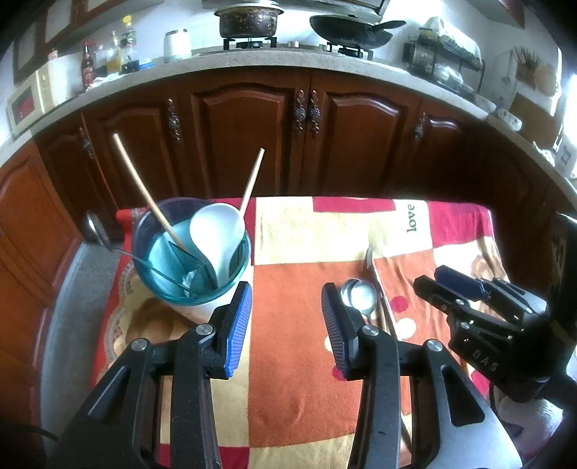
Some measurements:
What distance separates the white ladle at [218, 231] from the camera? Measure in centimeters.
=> About 21.7 cm.
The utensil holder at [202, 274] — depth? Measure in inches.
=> About 9.2 in.
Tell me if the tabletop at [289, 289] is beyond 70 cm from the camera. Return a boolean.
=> False
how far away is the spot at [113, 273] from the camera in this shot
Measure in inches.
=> About 33.5 in.
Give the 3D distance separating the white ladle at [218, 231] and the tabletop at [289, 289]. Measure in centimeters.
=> About 15.0 cm.
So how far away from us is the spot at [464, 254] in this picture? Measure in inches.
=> About 14.5 in.
